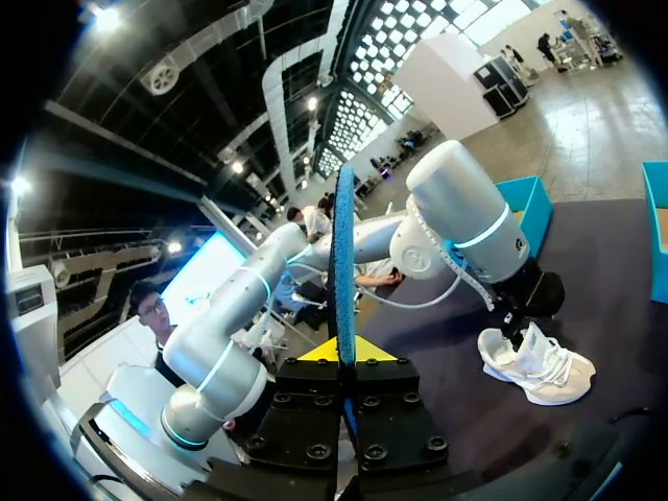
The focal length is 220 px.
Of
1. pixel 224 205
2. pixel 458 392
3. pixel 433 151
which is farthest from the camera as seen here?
pixel 224 205

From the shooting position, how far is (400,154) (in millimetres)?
6796

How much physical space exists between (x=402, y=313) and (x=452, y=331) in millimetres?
280

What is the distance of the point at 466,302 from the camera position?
2.009ft

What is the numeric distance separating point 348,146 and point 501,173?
6.065 metres

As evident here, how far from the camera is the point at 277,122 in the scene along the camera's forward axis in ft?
17.588

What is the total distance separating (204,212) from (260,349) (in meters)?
4.897

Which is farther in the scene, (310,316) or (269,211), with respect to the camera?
(269,211)

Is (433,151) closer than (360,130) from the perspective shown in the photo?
Yes

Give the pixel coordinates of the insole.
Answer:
(343, 262)

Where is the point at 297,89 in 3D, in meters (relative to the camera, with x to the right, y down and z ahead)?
(-1.496, -4.903, 4.944)

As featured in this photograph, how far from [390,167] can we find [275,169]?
161.45 inches

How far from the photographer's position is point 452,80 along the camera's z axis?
3.559 metres

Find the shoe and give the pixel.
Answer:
[538, 365]

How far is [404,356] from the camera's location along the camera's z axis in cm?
65.2

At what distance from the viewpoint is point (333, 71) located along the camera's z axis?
5.151 metres

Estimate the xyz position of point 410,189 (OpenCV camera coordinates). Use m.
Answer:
(0.077, -0.084, 0.258)

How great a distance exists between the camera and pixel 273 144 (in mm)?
6213

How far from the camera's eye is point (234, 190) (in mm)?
6832
